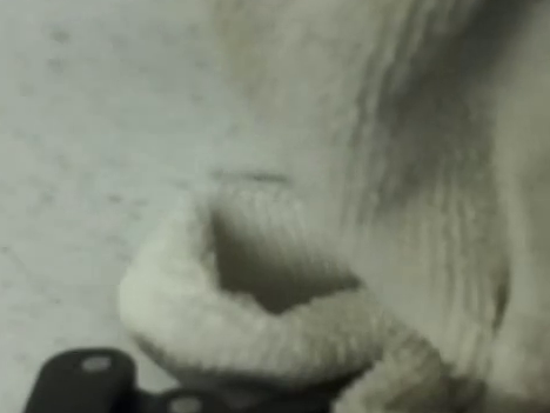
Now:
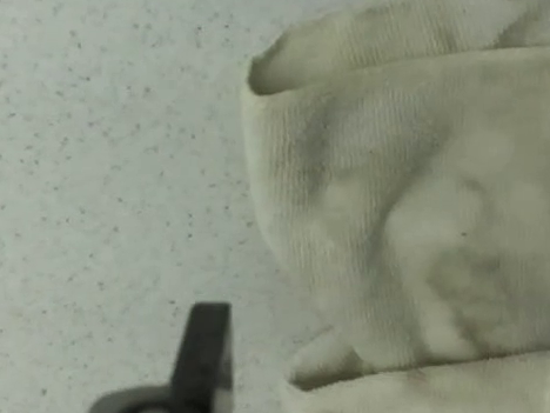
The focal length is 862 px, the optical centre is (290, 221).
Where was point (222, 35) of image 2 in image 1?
out of view
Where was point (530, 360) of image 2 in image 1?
out of view
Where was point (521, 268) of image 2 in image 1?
out of view
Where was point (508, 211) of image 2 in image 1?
out of view
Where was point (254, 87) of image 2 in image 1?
out of view
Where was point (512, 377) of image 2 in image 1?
out of view
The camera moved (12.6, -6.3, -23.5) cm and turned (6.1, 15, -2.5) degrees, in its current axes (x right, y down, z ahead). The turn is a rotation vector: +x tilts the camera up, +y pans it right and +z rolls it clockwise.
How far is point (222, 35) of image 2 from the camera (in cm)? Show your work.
In image 1: out of view, so can't triangulate
Estimated depth ≈ 30.6 cm
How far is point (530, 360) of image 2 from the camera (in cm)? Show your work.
In image 1: out of view, so can't triangulate
Estimated depth ≈ 32.9 cm
